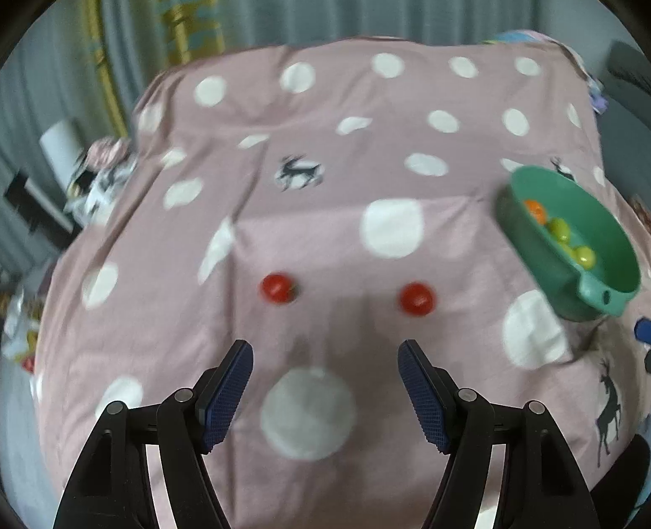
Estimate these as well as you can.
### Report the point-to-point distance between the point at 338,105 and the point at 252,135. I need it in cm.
19.1 centimetres

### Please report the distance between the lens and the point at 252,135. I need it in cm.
47.4 centimetres

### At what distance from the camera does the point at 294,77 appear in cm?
43.1 centimetres

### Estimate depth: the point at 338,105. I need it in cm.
46.8 centimetres

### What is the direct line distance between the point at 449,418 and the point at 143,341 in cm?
25.9 centimetres

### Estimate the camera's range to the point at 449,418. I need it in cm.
6.1 centimetres

